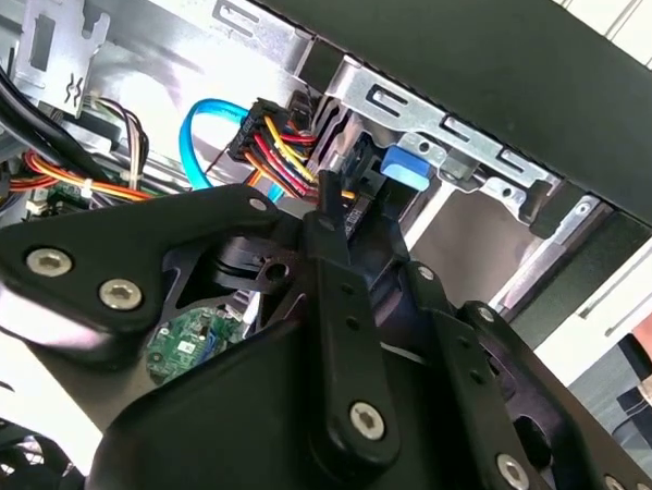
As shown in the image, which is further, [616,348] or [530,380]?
[616,348]

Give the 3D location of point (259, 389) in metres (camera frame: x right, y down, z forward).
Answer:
(-0.011, 0.023, 0.070)

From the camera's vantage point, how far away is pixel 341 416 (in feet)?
0.208

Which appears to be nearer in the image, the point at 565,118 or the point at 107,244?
the point at 107,244

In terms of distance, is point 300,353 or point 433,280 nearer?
point 300,353

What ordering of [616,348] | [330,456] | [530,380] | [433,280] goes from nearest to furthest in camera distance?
[330,456]
[530,380]
[433,280]
[616,348]

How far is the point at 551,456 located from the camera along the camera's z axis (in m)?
0.090

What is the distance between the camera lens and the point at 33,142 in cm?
18.4

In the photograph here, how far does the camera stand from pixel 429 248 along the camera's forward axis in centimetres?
27.4

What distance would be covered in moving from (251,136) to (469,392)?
11.5 cm

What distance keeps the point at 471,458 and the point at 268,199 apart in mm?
76

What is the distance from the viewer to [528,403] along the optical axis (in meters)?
0.099

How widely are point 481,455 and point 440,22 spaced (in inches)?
3.92

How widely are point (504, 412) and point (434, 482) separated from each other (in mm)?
21

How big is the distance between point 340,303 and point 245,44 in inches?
2.96

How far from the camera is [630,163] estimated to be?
0.432 ft

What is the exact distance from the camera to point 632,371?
65.43 inches

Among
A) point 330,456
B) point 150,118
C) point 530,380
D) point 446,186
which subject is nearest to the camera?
point 330,456

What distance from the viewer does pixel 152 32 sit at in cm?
25.9

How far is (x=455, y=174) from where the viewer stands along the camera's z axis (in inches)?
5.85

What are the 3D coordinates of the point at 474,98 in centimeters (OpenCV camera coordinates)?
(4.1, -4.1, 12.0)

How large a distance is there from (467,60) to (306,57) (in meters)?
0.043

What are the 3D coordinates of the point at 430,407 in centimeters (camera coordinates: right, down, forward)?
(2.0, 3.1, 8.3)
